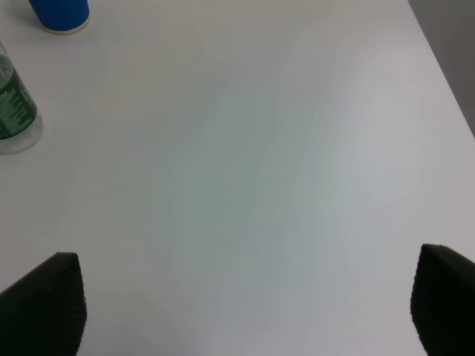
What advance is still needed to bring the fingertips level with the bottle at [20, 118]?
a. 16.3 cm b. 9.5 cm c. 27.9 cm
c.

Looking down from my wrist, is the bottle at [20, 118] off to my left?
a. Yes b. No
a.

